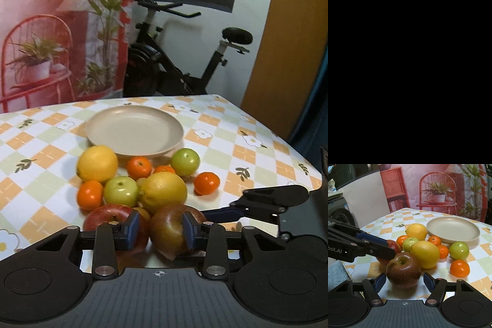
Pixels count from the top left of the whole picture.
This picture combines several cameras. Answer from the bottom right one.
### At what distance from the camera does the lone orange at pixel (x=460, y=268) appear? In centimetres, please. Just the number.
15.9

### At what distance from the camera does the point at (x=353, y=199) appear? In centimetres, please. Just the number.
104.2

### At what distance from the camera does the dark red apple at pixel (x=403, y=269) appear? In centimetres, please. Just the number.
12.4

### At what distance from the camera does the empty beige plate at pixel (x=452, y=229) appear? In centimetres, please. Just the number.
32.8

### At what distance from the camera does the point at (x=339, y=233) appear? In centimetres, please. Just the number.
8.6

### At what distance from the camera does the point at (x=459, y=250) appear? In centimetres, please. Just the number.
18.8

